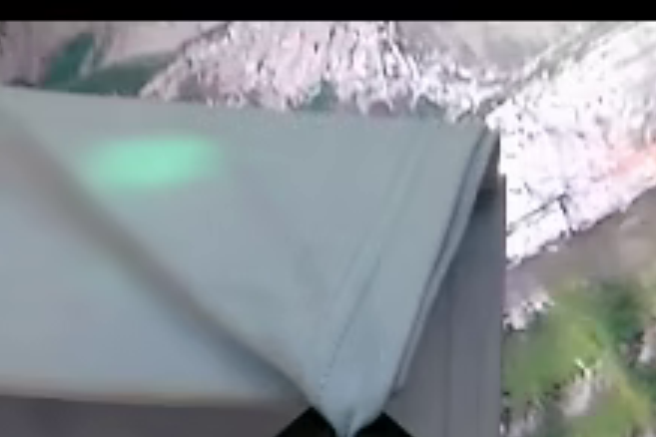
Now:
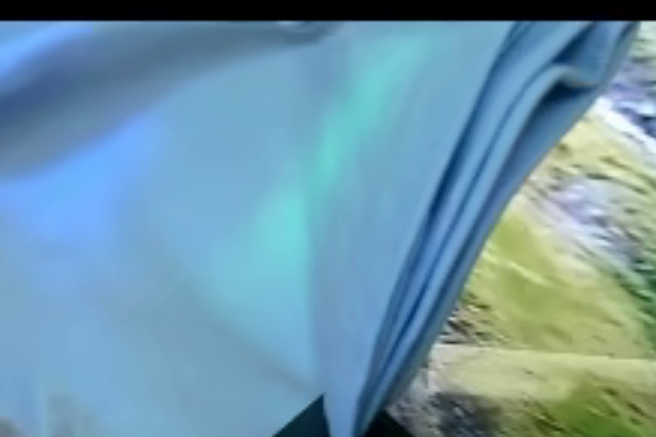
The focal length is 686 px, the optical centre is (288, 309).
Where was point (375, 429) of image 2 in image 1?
on the gripper
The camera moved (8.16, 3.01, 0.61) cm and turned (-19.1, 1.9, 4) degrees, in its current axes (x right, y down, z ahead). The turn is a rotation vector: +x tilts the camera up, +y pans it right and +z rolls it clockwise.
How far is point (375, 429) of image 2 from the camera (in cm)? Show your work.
In image 1: it moves with the camera, so can't triangulate
Estimated depth ≈ 13.9 cm
